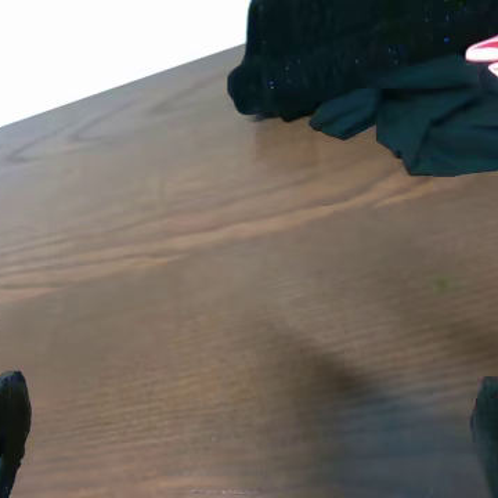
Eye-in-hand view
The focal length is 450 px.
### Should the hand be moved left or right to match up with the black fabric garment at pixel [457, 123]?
right

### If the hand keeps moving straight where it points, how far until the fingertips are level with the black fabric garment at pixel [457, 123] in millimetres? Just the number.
258

